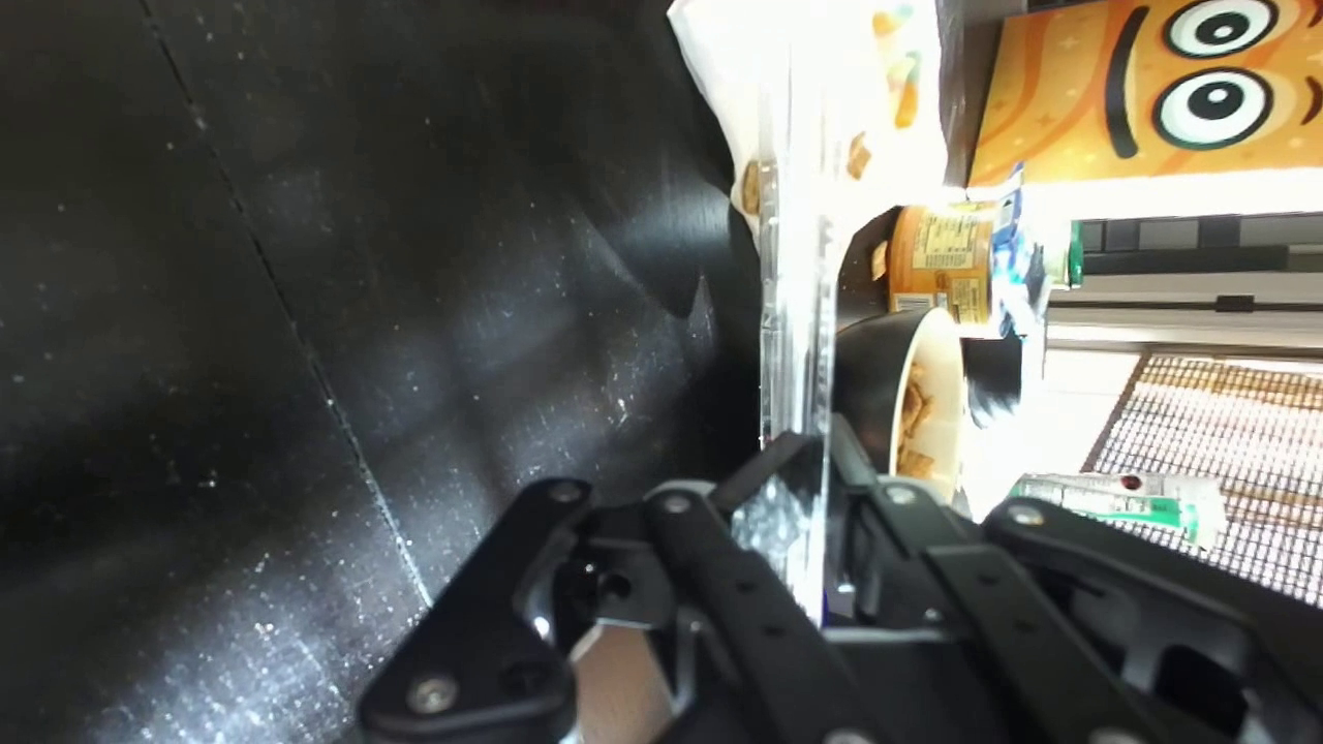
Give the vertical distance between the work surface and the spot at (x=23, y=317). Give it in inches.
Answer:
0.0 in
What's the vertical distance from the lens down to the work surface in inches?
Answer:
5.9 in
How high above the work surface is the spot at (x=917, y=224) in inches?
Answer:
0.6 in
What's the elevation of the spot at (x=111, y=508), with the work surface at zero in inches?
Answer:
0.0 in
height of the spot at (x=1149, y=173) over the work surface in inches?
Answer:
4.8 in
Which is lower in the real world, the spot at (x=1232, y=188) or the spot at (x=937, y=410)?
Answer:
the spot at (x=937, y=410)
